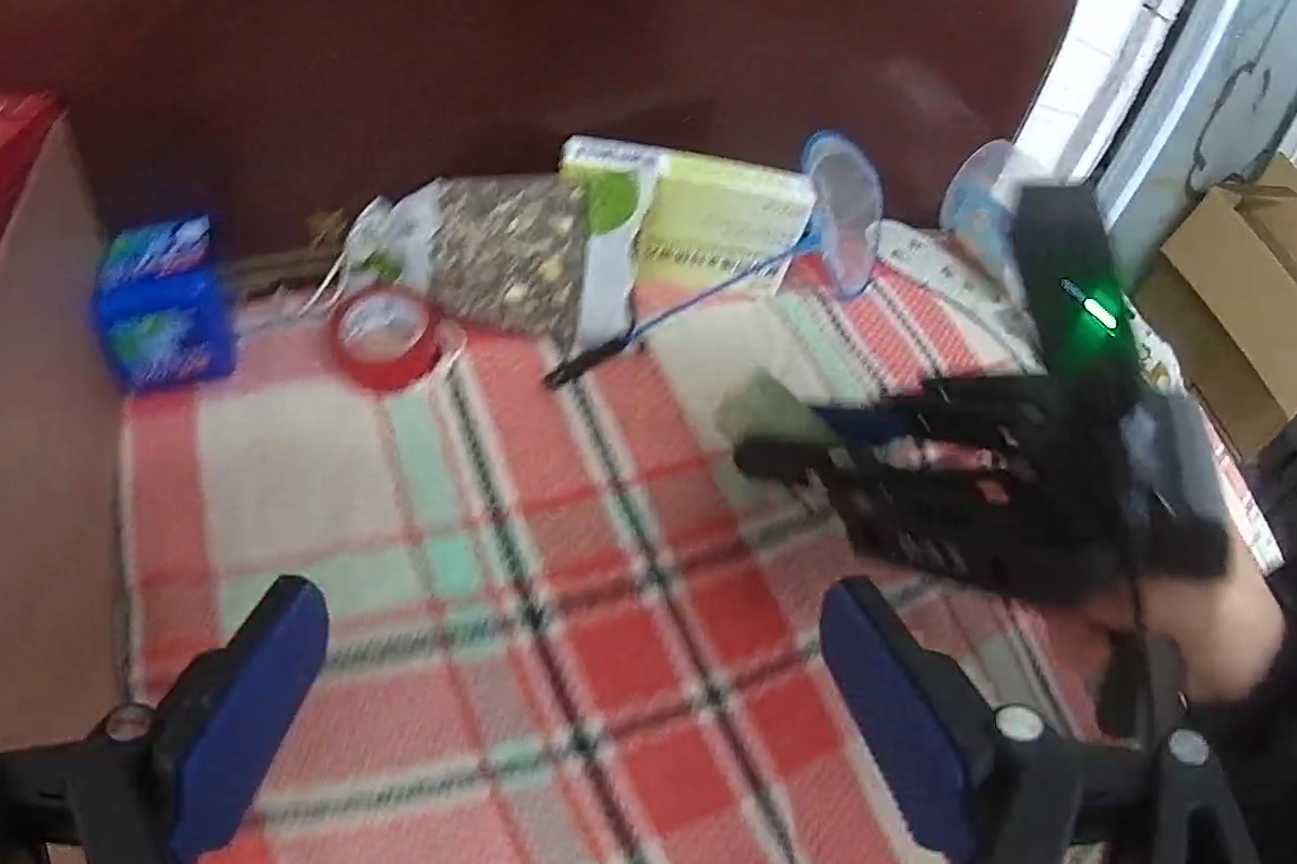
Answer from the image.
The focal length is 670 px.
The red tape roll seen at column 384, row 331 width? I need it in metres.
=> 0.044 metres
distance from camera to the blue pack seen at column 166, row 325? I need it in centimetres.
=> 21.8 centimetres
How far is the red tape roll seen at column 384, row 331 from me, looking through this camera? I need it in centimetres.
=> 26.1 centimetres
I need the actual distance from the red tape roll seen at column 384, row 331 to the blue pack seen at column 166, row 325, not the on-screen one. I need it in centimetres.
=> 8.9 centimetres
